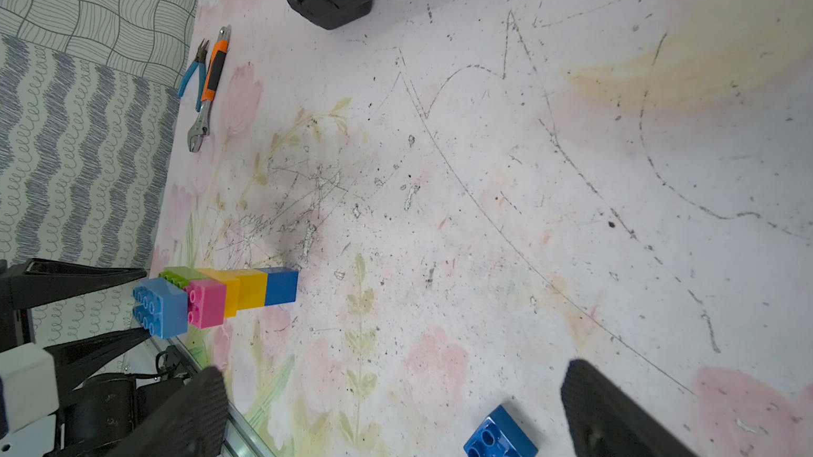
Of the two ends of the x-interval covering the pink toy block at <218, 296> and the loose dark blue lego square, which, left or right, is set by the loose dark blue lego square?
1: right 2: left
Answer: 1
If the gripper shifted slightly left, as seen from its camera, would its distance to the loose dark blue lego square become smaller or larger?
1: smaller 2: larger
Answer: 2
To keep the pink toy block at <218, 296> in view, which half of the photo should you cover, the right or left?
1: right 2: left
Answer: 1
